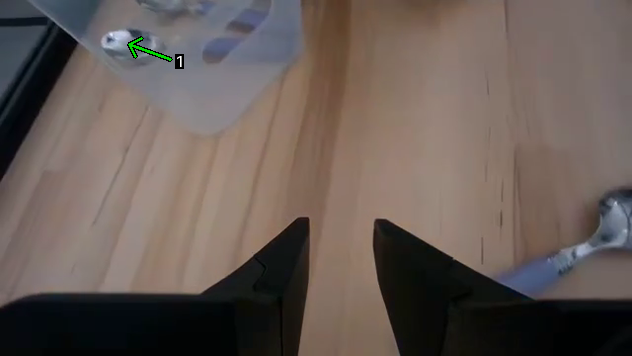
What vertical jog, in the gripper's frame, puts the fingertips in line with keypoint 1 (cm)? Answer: up 7.2 centimeters
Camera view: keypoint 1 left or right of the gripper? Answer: left
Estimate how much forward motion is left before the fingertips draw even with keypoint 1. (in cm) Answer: approx. 20.4 centimeters
